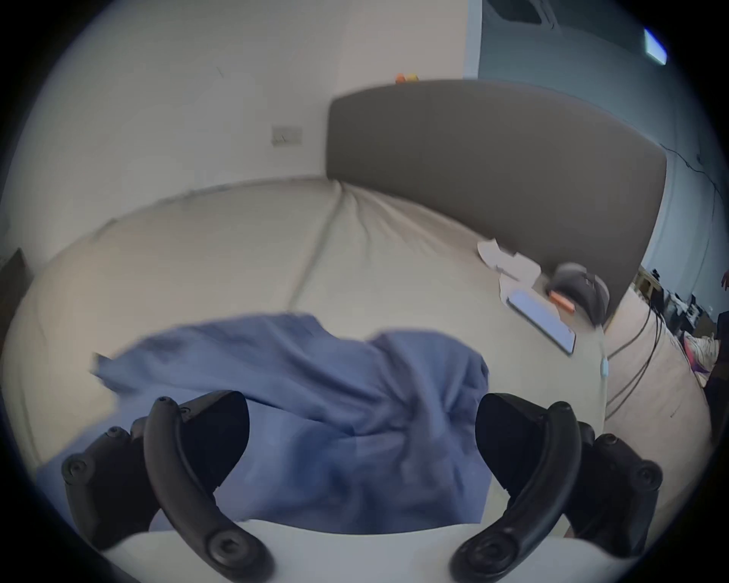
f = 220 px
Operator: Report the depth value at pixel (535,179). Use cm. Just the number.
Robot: 38.9
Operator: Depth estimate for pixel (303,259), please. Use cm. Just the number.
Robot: 44.4
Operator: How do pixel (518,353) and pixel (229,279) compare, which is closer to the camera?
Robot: pixel (518,353)
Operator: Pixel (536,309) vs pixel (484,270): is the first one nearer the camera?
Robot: Yes
